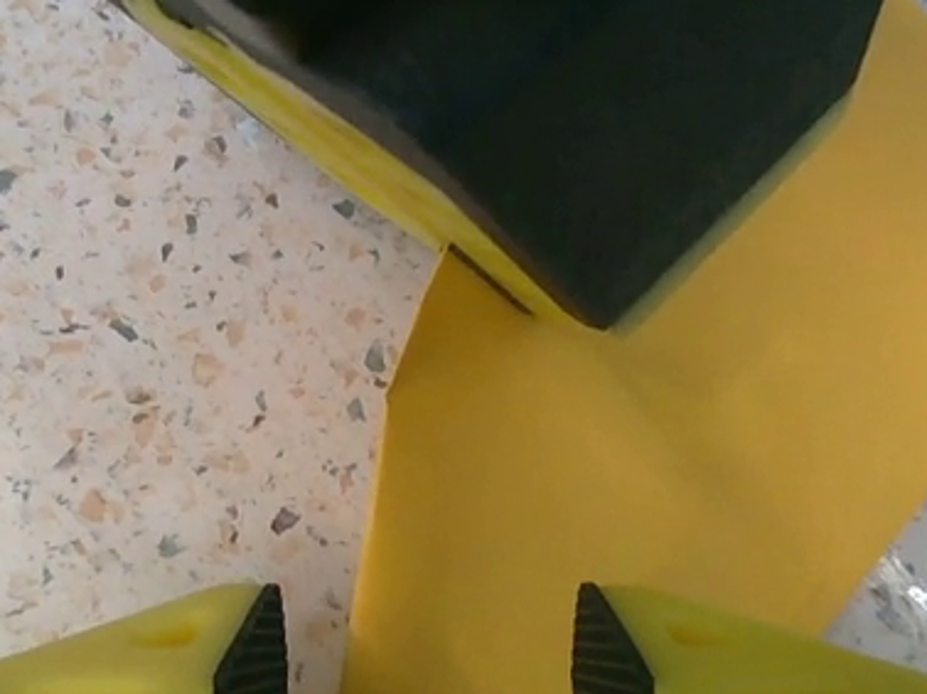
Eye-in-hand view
How much farther forward along the tool axis is the strip near <613, 414> than the fingertips? (in metres)
I'd say 0.04 metres.

